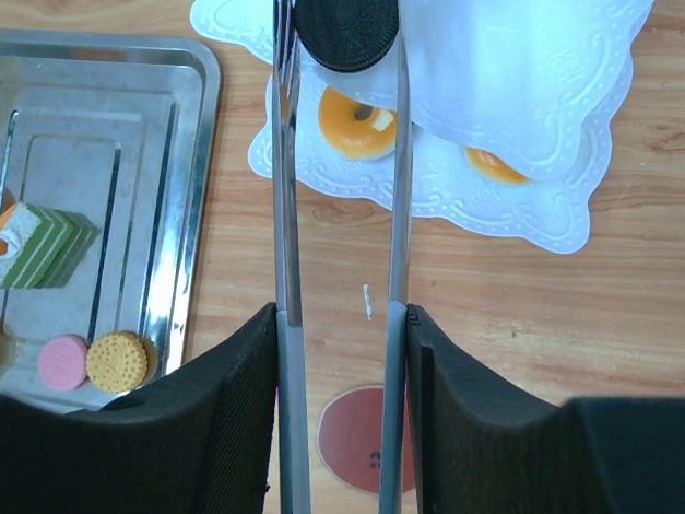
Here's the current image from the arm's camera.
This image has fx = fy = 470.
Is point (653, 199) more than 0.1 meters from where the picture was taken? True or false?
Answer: true
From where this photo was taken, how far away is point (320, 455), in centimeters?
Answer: around 35.2 centimeters
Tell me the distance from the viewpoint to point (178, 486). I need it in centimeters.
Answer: around 6.2 centimeters
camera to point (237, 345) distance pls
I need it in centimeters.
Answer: around 10.8 centimeters
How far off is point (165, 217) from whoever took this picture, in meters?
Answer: around 0.387 meters
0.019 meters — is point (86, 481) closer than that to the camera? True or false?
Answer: false
